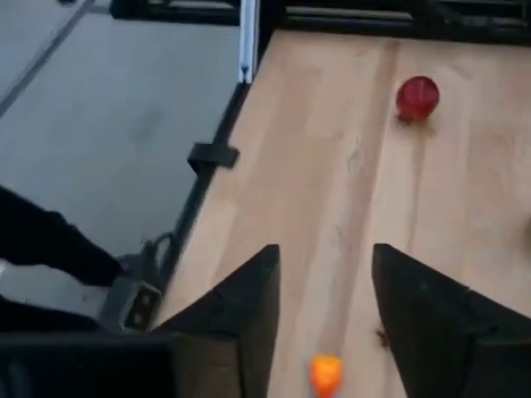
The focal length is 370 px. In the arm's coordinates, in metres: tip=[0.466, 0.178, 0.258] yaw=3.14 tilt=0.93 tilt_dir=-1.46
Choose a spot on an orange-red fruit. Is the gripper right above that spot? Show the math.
Orange-red fruit: pixel (418, 93)
Where the gripper would land: (348, 366)
Gap right in the image: about 0.100 m
Gap up in the image: about 0.264 m
Image right, in the arm's axes = (cos(yaw), sin(yaw)) = (cos(3.14), sin(3.14)) = (-1.000, 0.002)
Image up, in the arm's axes = (-sin(yaw), cos(yaw)) = (-0.002, -1.000)
Move = gap right * image right + gap up * image up = 0.100 * (-1.000, 0.002) + 0.264 * (-0.002, -1.000) = (-0.101, -0.264) m
Goal = tip + move = (0.466, 0.178) + (-0.101, -0.264) = (0.365, -0.086) m
Distance to move = sqrt((-0.101)^2 + (-0.264)^2) = 0.283 m
Lined up (within 0.02 m)? 0.283 >= 0.02, so no
